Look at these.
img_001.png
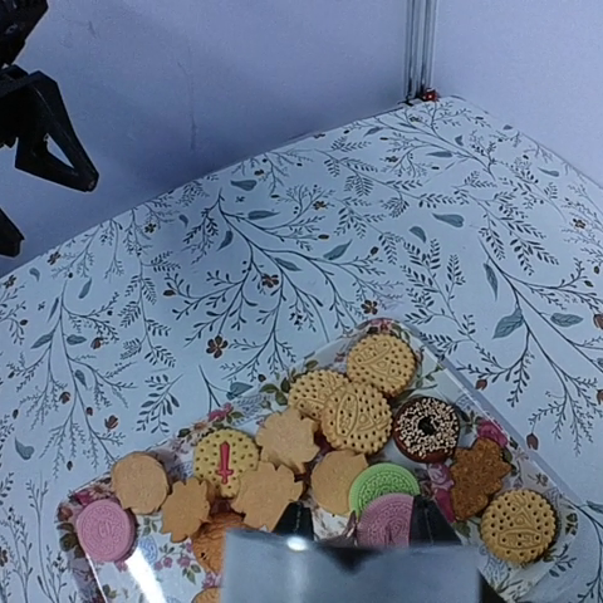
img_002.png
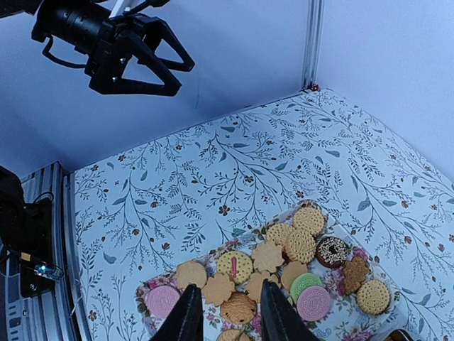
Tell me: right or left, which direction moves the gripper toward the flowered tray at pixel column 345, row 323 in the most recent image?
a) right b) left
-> a)
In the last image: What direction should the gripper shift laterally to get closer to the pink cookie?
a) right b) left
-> a)
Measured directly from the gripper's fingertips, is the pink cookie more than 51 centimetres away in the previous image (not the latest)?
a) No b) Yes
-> a)
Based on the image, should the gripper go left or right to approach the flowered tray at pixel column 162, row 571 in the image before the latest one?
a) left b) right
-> a)
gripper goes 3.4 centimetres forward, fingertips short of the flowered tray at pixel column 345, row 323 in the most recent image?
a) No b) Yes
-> b)
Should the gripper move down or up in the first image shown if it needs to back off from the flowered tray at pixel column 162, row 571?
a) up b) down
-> a)
